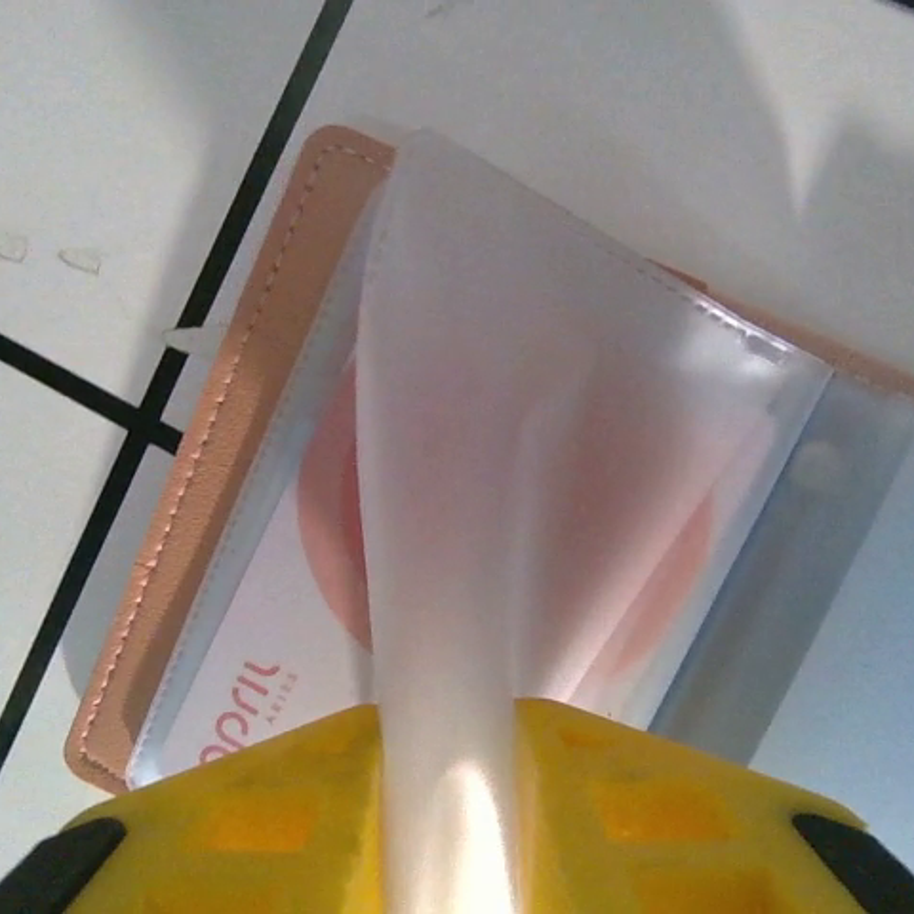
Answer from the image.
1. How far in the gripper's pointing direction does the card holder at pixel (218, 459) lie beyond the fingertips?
3.4 cm
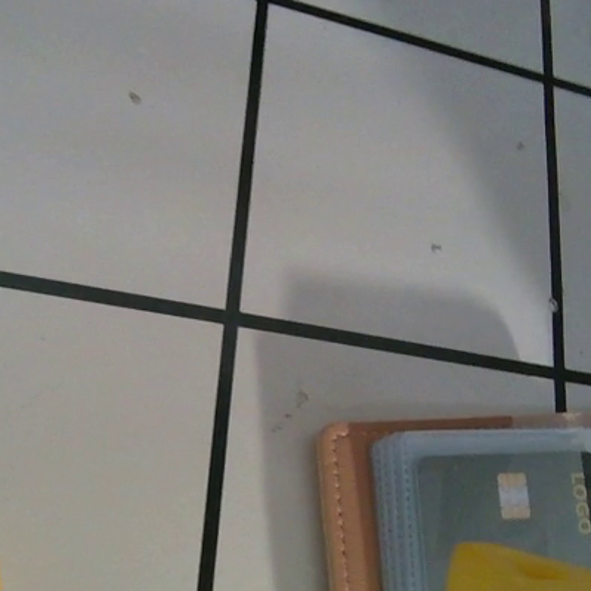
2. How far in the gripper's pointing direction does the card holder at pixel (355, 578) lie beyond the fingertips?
3.3 cm
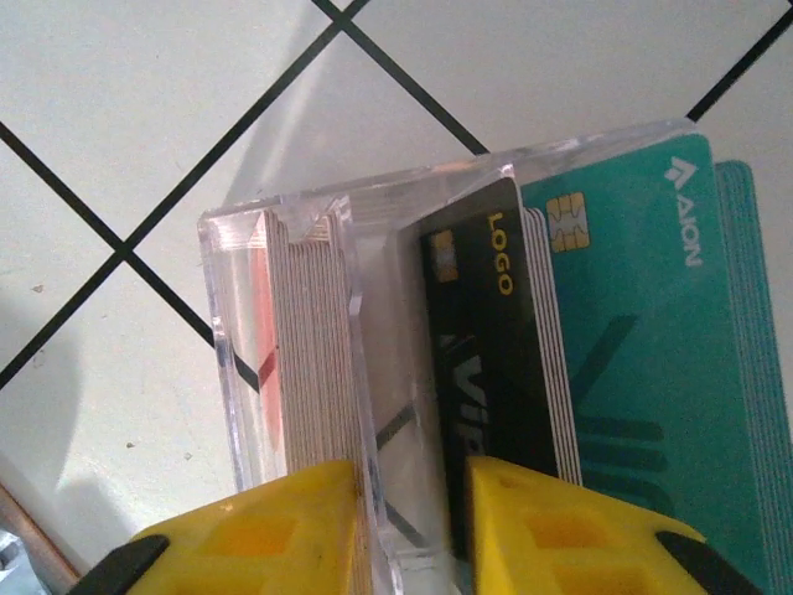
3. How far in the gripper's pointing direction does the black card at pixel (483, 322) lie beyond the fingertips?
2.2 cm
